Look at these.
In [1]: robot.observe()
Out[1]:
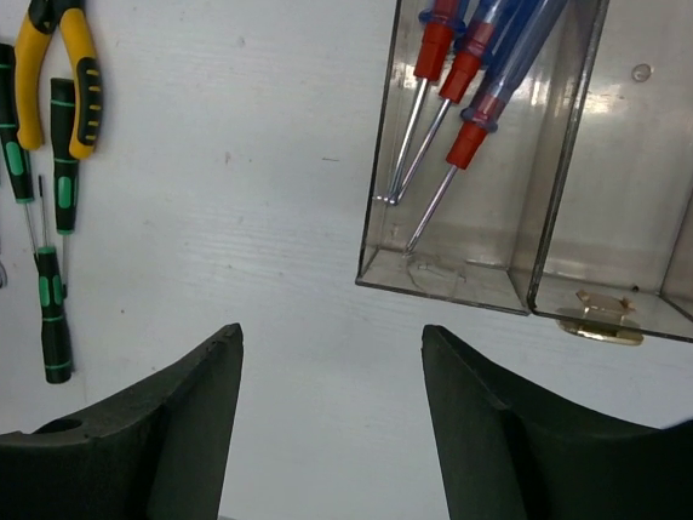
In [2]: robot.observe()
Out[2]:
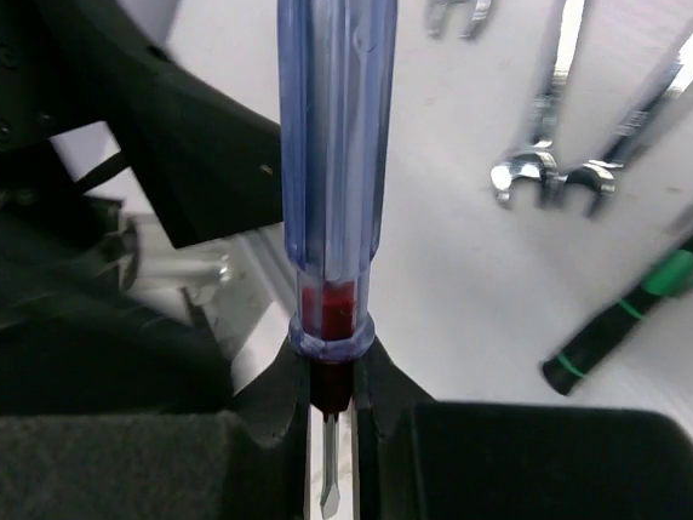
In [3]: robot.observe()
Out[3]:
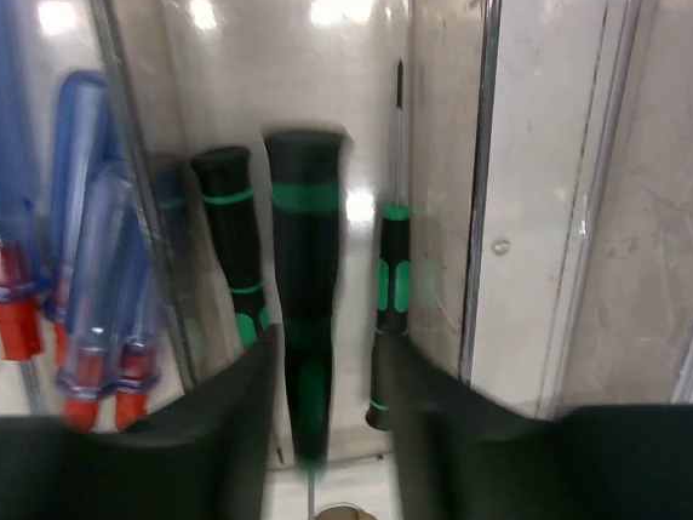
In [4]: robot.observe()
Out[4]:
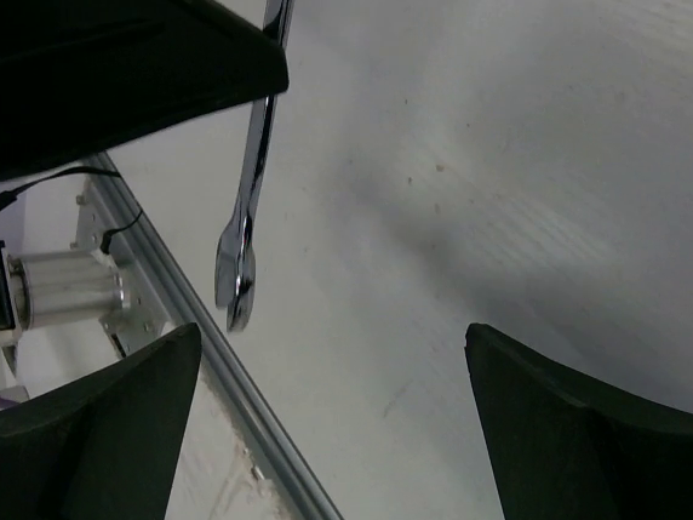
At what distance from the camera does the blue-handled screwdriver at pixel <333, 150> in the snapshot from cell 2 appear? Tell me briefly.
0.084 metres.

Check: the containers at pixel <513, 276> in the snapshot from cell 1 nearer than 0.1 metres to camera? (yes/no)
No.

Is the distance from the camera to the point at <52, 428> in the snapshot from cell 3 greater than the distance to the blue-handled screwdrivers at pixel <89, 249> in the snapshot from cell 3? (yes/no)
No.

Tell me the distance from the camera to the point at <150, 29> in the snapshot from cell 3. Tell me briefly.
Roughly 0.141 metres from the viewpoint.

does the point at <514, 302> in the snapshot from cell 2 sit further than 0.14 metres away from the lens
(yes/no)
Yes.

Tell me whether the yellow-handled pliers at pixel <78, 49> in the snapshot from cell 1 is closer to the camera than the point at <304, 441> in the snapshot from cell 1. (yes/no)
Yes.

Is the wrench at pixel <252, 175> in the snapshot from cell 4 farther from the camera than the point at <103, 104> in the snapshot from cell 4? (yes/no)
Yes.

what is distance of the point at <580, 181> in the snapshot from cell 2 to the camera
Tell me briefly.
Maybe 0.217 metres.

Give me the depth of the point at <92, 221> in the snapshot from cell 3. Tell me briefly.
Close to 0.135 metres.

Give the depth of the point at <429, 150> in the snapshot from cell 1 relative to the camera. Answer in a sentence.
The depth is 0.259 metres.

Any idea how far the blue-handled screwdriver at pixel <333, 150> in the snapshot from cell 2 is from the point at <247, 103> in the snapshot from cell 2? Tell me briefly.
Somewhere around 0.355 metres.

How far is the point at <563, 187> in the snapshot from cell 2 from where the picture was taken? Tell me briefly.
0.224 metres from the camera.

